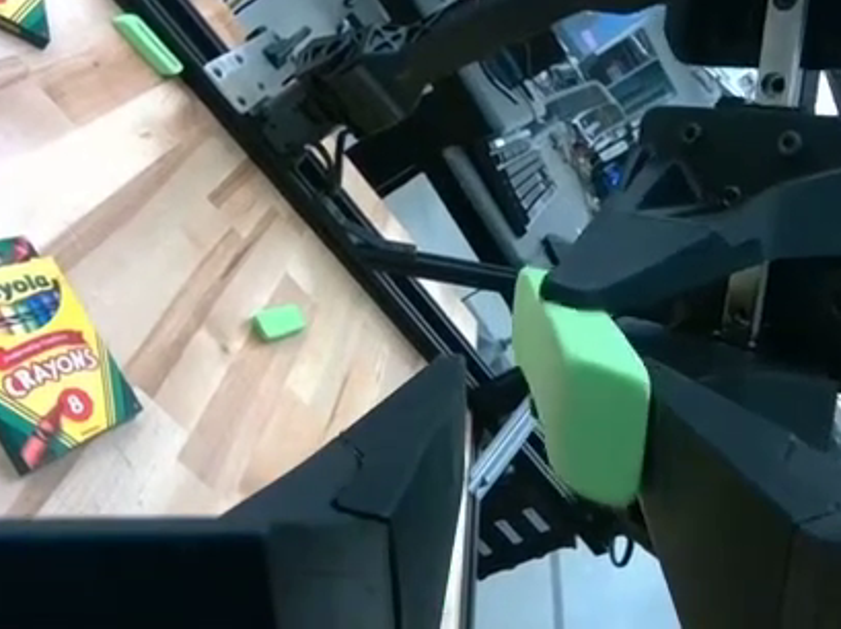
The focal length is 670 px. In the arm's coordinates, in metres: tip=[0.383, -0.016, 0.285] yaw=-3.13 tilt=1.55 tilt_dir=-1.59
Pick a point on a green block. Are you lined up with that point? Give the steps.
Green block: at (576, 360)
Spot straight below the gripper: (546, 381)
Offset right in the image ≈ -0.008 m (measured parallel to the ground, though from here the point appears right of the landing spot)
Offset up in the image ≈ -0.012 m (measured parallel to the ground, though from here the point appears above the landing spot)
Image right, in the arm's axes = (cos(yaw), sin(yaw)) = (cos(-3.13), sin(-3.13)) = (-1.000, -0.012)
Image up, in the arm's axes = (-sin(yaw), cos(yaw)) = (0.012, -1.000)
Move = offset right × image right + offset up × image up = -0.008 × (-1.000, -0.012) + (-0.012) × (0.012, -1.000) = (0.008, 0.012) m
Goal = tip + move = (0.383, -0.016) + (0.008, 0.012) = (0.391, -0.004) m
Length of the move = √(0.008² + 0.012²) = 0.014 m
Lined up (within 0.02 m)? 0.014 < 0.02, so yes
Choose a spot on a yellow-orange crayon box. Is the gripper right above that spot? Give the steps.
Yellow-orange crayon box: at (1, 313)
Spot straight below the gripper: (546, 381)
Offset right in the image ≈ -0.066 m
Offset up in the image ≈ 0.189 m
Image right, in the arm's axes = (cos(yaw), sin(yaw)) = (cos(-3.13), sin(-3.13)) = (-1.000, -0.012)
Image up, in the arm's axes = (-sin(yaw), cos(yaw)) = (0.012, -1.000)
Move = offset right × image right + offset up × image up = -0.066 × (-1.000, -0.012) + 0.189 × (0.012, -1.000) = (0.068, -0.188) m
Goal = tip + move = (0.383, -0.016) + (0.068, -0.188) = (0.451, -0.204) m
Length of the move = √(0.068² + (-0.188)²) = 0.200 m
Lined up (within 0.02 m)? 0.200 ≥ 0.02, so no
